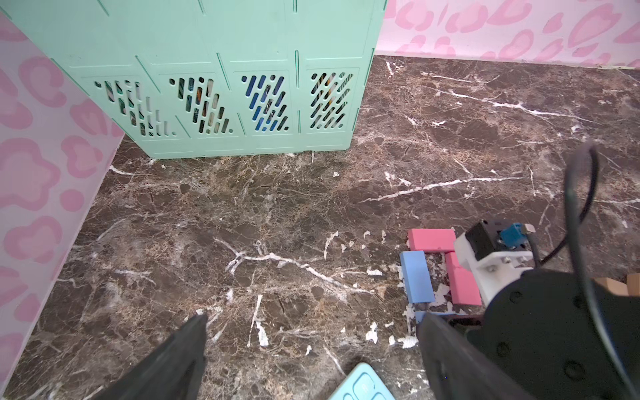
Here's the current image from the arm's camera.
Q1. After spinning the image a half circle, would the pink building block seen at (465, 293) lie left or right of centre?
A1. Left.

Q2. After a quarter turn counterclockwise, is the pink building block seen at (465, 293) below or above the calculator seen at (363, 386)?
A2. Above.

